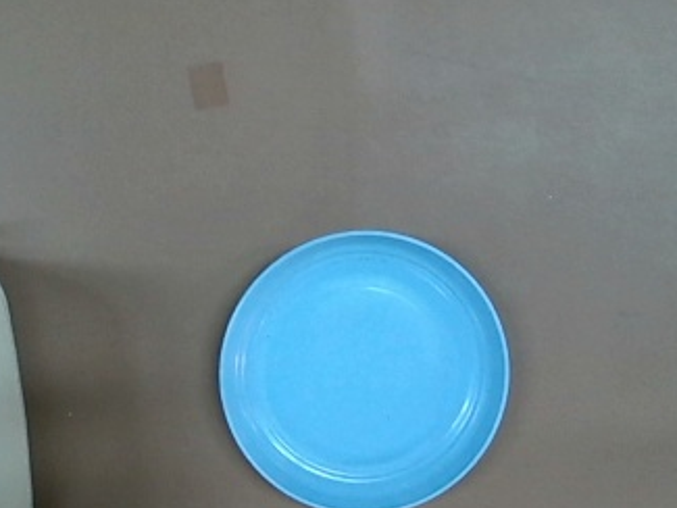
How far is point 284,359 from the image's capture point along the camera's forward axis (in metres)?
0.560

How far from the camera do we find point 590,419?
585mm

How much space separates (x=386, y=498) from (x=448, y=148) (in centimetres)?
25.0

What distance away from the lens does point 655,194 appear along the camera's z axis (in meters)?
0.584

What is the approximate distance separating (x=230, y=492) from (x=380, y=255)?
0.664ft

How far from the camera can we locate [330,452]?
22.24 inches

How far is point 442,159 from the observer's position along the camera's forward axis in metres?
0.574

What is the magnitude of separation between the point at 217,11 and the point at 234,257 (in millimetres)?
167

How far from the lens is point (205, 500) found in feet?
1.868

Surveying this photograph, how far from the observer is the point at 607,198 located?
0.582m

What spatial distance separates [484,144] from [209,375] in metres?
0.252

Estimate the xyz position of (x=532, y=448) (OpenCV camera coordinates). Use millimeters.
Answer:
(140, 142, 583)

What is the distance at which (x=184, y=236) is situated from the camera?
564 millimetres

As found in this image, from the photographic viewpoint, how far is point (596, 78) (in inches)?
22.80

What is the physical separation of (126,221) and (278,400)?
164 millimetres

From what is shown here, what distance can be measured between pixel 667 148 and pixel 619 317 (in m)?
0.122

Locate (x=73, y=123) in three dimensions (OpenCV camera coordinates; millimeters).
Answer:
(-183, -89, 557)

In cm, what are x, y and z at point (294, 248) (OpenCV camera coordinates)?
(-3.1, -0.3, 56.9)
